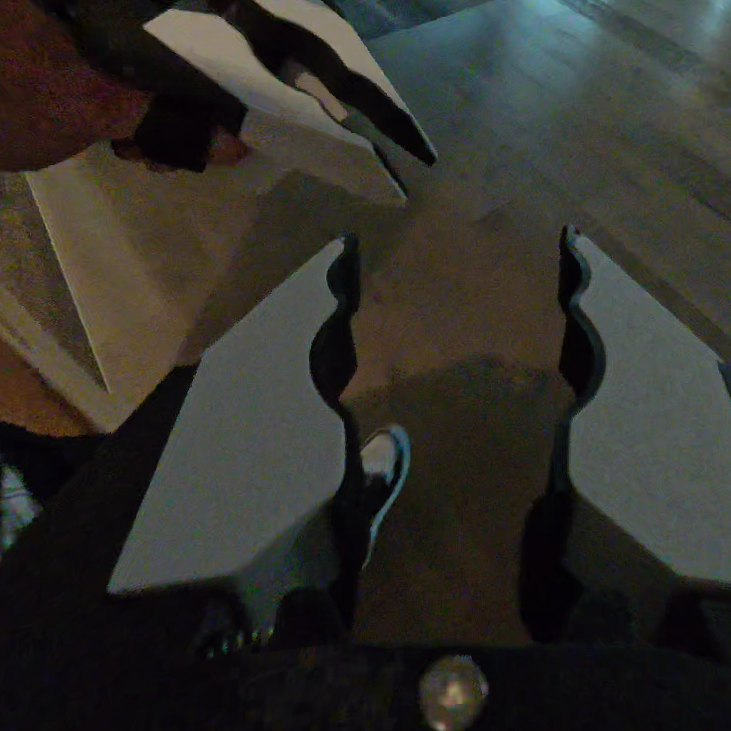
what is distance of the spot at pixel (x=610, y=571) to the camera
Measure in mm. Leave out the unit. 69
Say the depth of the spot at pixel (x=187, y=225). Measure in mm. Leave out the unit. 1730
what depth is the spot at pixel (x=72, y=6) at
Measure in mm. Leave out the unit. 176
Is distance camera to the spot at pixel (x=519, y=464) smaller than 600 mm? no
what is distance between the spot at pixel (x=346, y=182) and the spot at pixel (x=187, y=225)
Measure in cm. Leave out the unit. 163.6
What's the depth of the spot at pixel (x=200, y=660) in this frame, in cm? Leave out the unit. 6.3
